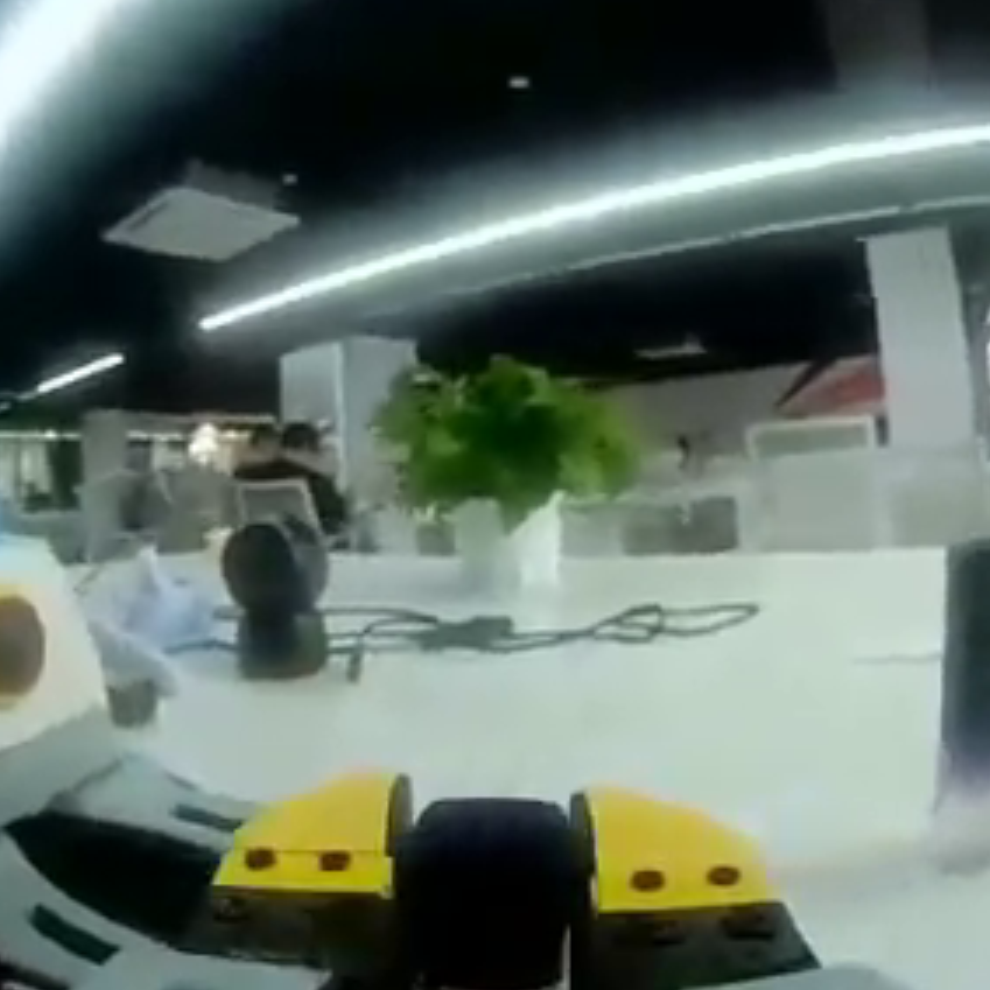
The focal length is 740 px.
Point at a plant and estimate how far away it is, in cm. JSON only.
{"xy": [505, 435], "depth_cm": 91.3}
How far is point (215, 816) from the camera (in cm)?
15.5
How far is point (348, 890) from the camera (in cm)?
7.0
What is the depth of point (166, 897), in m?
0.131
